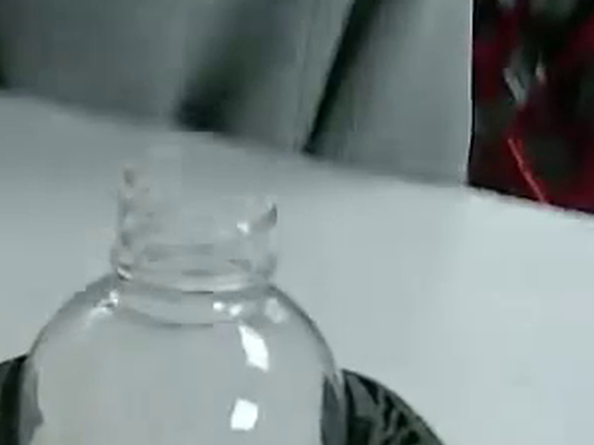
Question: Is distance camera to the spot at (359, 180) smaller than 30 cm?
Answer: No

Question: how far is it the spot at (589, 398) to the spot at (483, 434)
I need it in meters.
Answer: I'd say 0.074 m.

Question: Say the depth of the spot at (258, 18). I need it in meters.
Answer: It's roughly 0.516 m from the lens.

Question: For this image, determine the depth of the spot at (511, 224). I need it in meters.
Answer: Maybe 0.568 m.

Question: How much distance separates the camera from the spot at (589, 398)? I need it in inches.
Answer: It's roughly 19.4 in from the lens.

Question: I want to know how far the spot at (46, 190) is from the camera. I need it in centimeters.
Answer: Approximately 41.1 cm.

